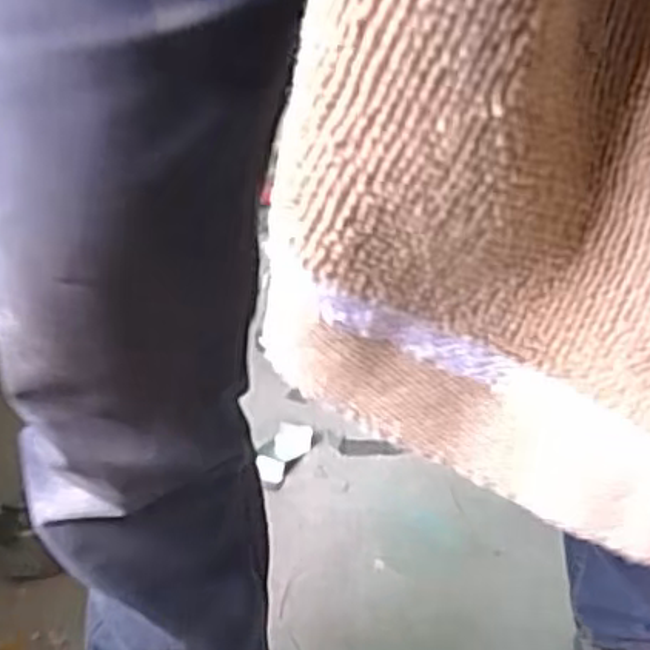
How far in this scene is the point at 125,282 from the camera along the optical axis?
1.526 ft

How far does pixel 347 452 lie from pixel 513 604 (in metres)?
0.315

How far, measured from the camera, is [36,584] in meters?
0.960

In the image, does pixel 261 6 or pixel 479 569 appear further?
pixel 479 569

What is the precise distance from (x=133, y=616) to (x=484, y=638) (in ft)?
1.356

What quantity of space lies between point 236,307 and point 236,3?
6.21 inches

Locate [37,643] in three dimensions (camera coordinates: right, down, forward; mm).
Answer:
(-286, 323, 888)

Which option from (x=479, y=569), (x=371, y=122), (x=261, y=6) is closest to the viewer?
(x=371, y=122)

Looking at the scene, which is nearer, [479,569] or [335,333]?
[335,333]

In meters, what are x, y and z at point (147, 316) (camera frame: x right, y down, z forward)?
(-0.089, -0.001, 0.474)

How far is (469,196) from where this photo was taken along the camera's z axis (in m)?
0.107

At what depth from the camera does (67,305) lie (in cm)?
46.6

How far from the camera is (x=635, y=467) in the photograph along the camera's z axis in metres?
0.114

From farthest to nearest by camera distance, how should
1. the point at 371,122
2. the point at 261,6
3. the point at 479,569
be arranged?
the point at 479,569, the point at 261,6, the point at 371,122

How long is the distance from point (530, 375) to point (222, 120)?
35.4 cm

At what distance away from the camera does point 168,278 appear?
474mm

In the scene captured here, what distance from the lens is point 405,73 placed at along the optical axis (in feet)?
0.325

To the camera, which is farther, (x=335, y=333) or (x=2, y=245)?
(x=2, y=245)

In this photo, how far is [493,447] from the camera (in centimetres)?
12.6

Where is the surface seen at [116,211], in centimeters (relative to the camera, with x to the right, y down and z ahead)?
(-9.7, -5.1, 45.2)

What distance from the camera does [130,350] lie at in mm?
476

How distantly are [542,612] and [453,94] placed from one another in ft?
2.832
